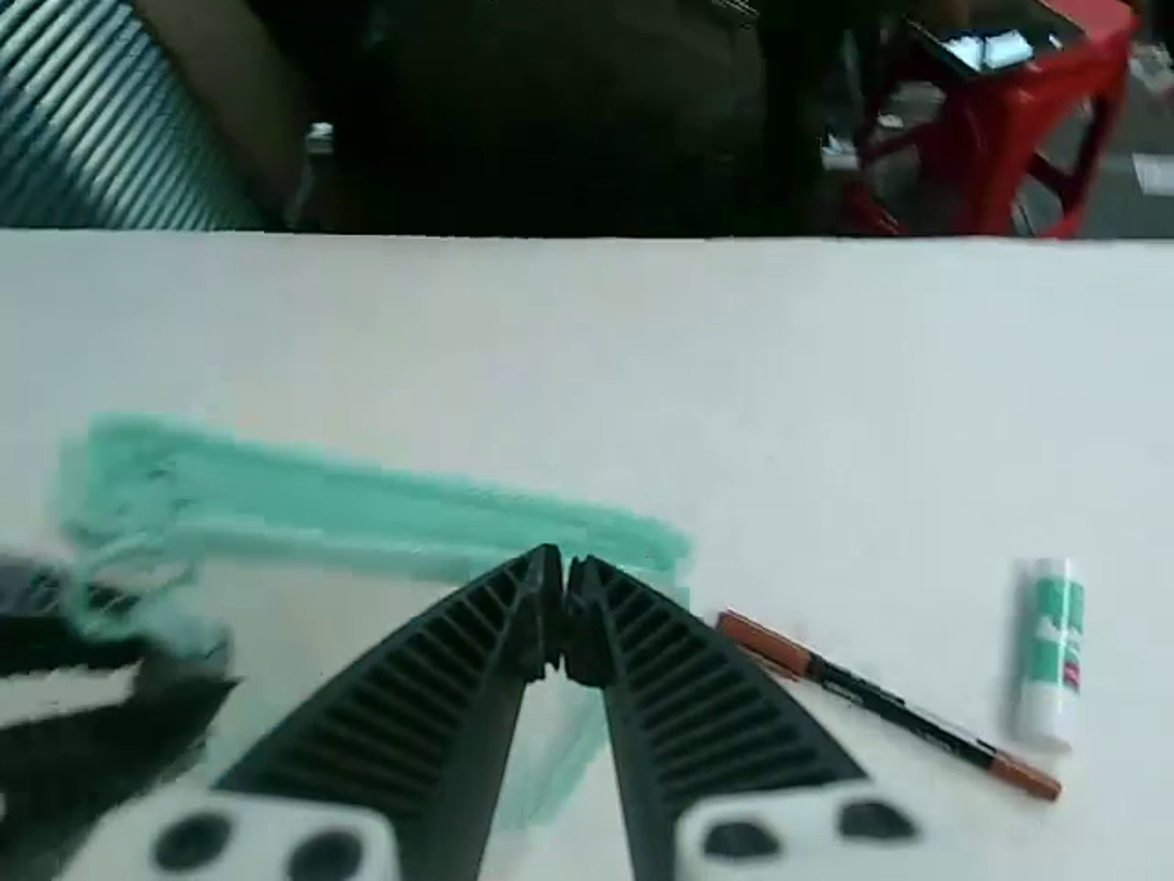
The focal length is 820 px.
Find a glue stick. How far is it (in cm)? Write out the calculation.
Location: (1050, 692)
Edges: (1044, 748), (1061, 560)
Size in pixels = sqrt((1061 - 1044)^2 + (748 - 560)^2) = 189 px
True size ≈ 8.1 cm
Depth = focal length * true size / size in pixels = 820 * 8.1 / 189 = 35.1 cm
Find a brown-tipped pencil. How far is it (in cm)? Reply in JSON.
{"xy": [780, 652], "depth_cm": 33.4}
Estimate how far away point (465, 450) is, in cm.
41.0
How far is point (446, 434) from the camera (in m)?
0.416
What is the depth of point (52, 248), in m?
0.503
